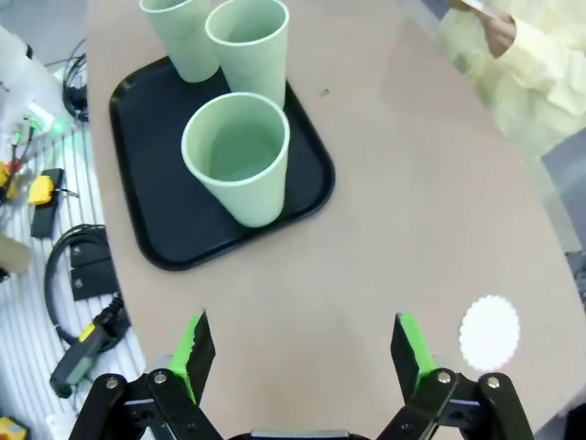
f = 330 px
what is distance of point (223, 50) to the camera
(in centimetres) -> 29 centimetres
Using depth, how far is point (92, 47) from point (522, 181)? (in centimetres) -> 80 centimetres
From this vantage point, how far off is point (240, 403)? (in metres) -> 0.35 metres
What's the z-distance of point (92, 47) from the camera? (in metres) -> 0.50 metres
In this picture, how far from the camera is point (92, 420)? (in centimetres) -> 7 centimetres
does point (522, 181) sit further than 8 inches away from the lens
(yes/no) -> Yes
